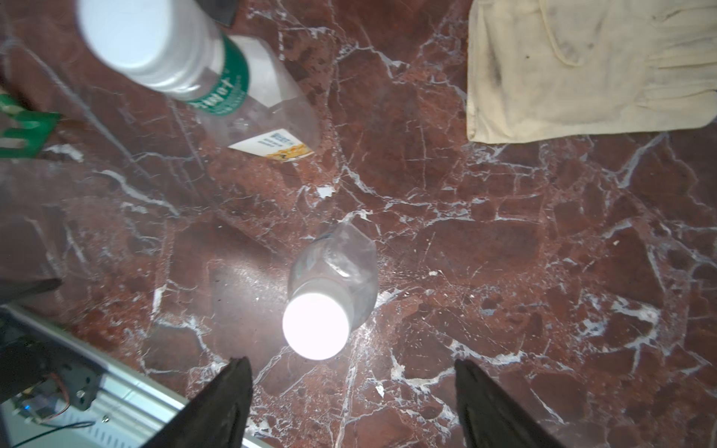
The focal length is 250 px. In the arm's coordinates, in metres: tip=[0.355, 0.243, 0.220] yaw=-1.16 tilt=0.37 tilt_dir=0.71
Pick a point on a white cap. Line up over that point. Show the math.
White cap: pixel (319, 313)
Spot straight below the gripper: (371, 250)
Gap right in the image ≈ -0.023 m
Gap up in the image ≈ 0.000 m
Image right, in the arm's axes = (cos(yaw), sin(yaw)) = (cos(-1.16), sin(-1.16)) = (0.399, -0.917)
Image up, in the arm's axes = (-sin(yaw), cos(yaw)) = (0.917, 0.399)
Move = gap right × image right + gap up × image up = -0.023 × (0.399, -0.917) + 0.000 × (0.917, 0.399) = (-0.009, 0.021) m
New position = tip + move = (0.355, 0.243) + (-0.009, 0.021) = (0.346, 0.264) m
Length of the move = √((-0.009)² + 0.021²) = 0.023 m
Already lined up (within 0.02 m)? 0.023 ≥ 0.02, so no
